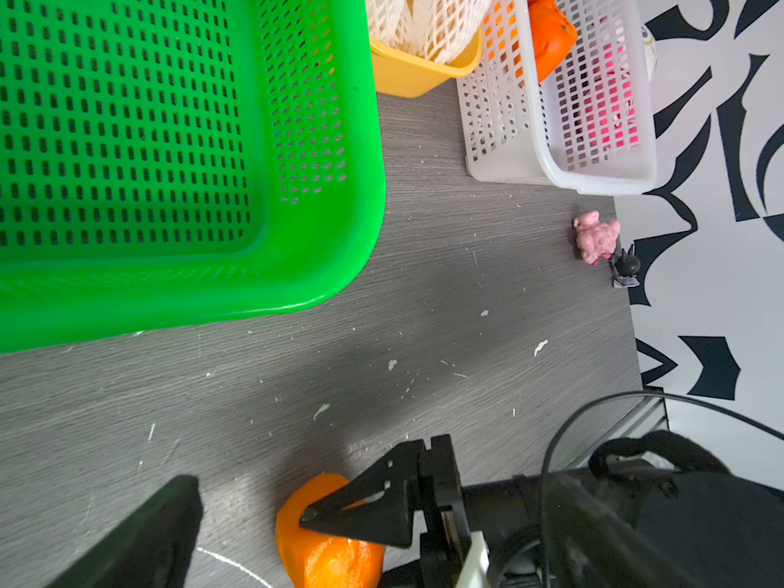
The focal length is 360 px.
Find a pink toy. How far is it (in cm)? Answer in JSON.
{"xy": [594, 233], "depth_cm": 48.9}
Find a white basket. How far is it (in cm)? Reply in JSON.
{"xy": [566, 132], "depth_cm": 48.0}
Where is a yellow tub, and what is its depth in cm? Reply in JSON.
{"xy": [407, 77], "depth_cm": 29.4}
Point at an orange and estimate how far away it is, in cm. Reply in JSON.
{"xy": [333, 567], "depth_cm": 20.3}
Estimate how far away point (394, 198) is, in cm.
33.1
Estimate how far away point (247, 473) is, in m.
0.240
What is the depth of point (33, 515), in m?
0.181
